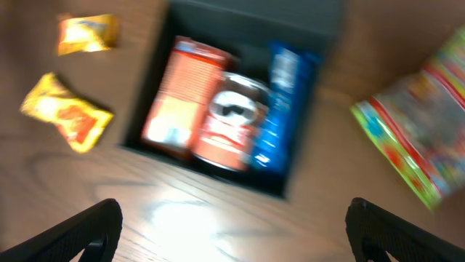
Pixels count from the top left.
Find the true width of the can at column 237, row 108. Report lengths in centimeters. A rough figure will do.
I'd say 6 cm.
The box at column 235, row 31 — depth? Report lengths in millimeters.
About 295 mm from the camera.
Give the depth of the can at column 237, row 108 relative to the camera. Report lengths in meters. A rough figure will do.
The can at column 237, row 108 sits about 0.26 m away.
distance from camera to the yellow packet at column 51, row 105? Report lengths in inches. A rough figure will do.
Depth: 13 in.
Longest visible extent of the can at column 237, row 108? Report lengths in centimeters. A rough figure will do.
Around 10 cm long.
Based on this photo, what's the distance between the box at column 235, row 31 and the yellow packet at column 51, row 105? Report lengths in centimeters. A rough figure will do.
My estimate is 28 cm.
